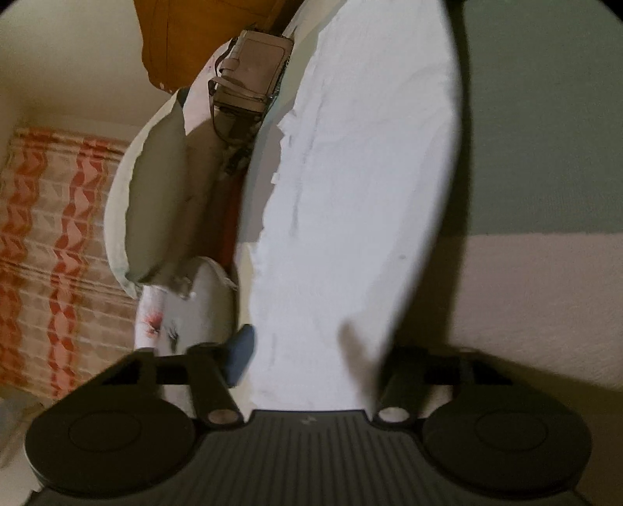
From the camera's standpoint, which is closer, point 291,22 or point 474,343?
point 474,343

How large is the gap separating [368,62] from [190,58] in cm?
124.5

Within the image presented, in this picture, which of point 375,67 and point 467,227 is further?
point 375,67

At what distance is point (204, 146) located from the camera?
0.636 metres

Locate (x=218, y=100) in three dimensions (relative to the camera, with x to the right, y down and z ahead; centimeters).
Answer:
(-20.2, -36.1, 55.2)

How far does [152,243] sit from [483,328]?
56.2 cm

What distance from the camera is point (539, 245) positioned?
76 millimetres

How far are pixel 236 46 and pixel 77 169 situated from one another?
217.3cm

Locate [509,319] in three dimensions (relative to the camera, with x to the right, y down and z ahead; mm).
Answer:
(70, 20, 83)

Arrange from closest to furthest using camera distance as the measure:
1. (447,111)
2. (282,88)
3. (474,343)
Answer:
(474,343), (447,111), (282,88)

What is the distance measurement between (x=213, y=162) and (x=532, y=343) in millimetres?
717

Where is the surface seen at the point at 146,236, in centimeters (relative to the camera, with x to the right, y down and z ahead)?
(-30.8, -5.0, 48.7)

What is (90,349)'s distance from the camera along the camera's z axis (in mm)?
1805

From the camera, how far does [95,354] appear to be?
182.0cm

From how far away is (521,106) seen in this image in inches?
3.25

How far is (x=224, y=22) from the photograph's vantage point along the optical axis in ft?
2.399

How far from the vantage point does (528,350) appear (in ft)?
0.241

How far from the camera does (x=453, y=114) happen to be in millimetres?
116

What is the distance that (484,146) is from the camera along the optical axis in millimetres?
101

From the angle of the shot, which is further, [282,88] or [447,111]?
[282,88]

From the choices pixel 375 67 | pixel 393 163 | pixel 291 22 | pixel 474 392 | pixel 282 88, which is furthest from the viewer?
pixel 291 22

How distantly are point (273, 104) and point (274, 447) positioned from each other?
1.942 feet

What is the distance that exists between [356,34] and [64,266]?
2539 mm
